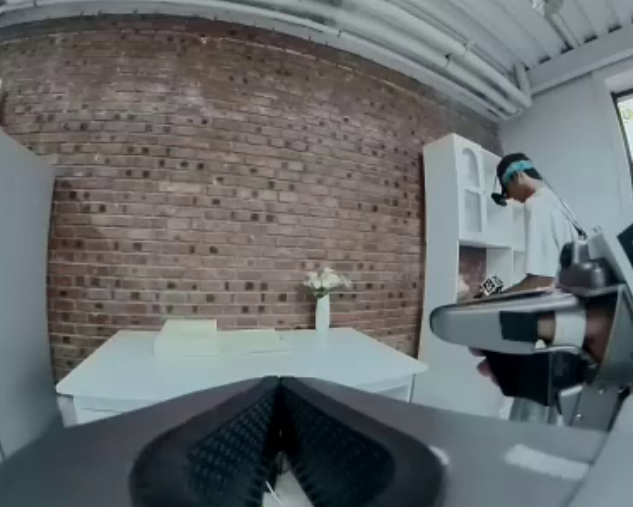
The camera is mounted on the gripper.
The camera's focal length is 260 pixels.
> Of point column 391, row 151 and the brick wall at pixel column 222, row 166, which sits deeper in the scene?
point column 391, row 151
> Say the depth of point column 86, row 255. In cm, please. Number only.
91.8
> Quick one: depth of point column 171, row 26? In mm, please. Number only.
1058
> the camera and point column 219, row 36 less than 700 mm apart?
no
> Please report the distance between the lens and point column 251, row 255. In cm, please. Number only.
126.8
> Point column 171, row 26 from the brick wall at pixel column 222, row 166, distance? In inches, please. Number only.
37.9
